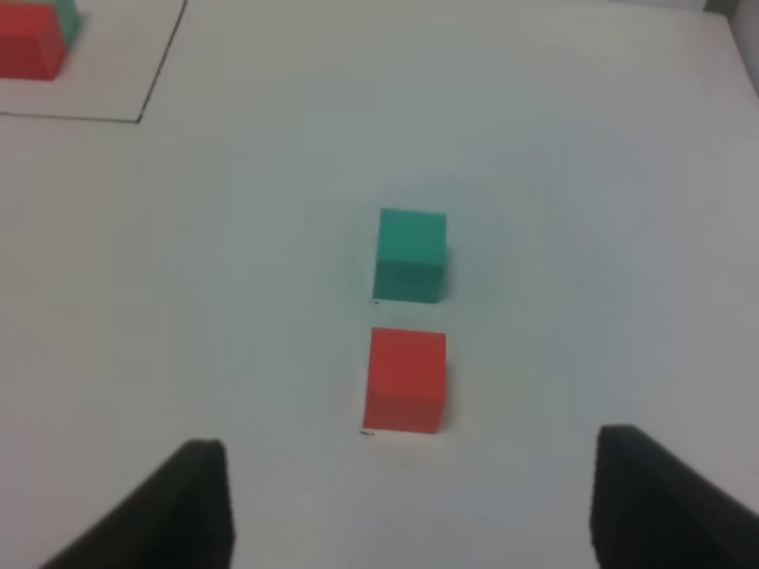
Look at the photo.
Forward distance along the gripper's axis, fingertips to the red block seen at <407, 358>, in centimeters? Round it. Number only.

23

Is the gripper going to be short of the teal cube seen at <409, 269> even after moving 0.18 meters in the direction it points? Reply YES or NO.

YES

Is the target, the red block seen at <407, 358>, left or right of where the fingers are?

right

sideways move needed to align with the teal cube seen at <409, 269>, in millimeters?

16 right

